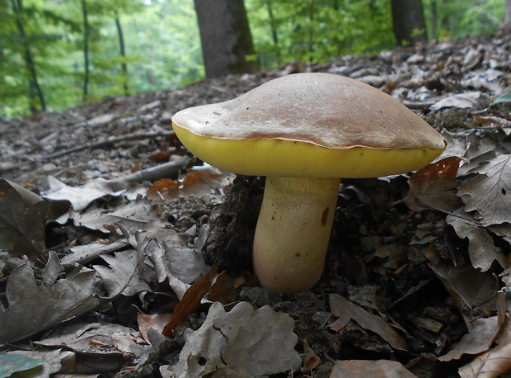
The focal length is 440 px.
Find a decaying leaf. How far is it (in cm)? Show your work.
Location: (98, 339)
Edges: (35, 342), (147, 345)
Apparent span = sqrt((147 - 35)**2 + (345 - 342)**2) = 112 px
Real span ~ 4.5 cm
Distance = focal length * real span / apparent span = 440 * 4.5 / 112 = 17.7 cm
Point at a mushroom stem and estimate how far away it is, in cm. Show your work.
Location: (294, 232)
Edges: (278, 290), (308, 177)
Apparent span = sqrt((308 - 278)**2 + (290 - 177)**2) = 117 px
Real span ~ 5.3 cm
Distance = focal length * real span / apparent span = 440 * 5.3 / 117 = 19.9 cm
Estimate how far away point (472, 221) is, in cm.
19.5
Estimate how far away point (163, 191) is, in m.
0.291
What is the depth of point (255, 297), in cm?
19.7
